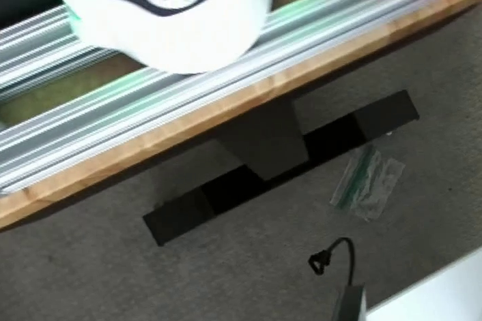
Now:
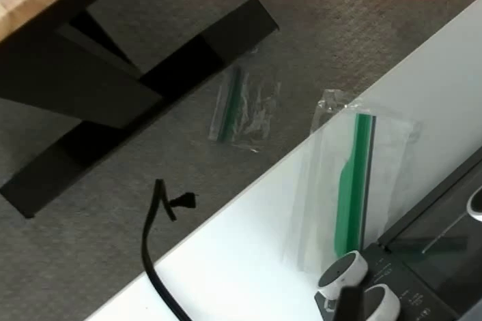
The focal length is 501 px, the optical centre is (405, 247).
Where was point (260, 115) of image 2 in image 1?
[380, 190]
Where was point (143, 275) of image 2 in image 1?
out of view
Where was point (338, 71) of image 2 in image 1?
[458, 163]
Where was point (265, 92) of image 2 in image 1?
[388, 170]
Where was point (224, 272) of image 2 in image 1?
out of view
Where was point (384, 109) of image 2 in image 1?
out of view
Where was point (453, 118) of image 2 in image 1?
out of view
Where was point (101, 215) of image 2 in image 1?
[217, 254]
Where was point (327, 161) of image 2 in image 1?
out of view
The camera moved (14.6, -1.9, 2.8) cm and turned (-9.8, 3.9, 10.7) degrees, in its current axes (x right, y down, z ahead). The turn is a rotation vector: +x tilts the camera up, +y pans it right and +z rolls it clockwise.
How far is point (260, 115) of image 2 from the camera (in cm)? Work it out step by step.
In image 1: (380, 190)
Lens distortion: small
With the camera's turn undone = (380, 190) rotated by (9.8, -3.9, -10.7) degrees = (325, 110)
Shift in x = 325 - 260 = 65 px
Pixels from centre = 325 - 405 = -80 px
Depth = (focal length * move right - pixels from centre * move ahead) / shift = (501 * 14.6 - (-80) * 2.8) / 65 = (7314.6 - (-224)) / 65 = 7538.6 / 65 = 116.0 cm
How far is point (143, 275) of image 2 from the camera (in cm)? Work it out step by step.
In image 1: out of view, so can't triangulate
Depth by eye ≈ 42.0 cm
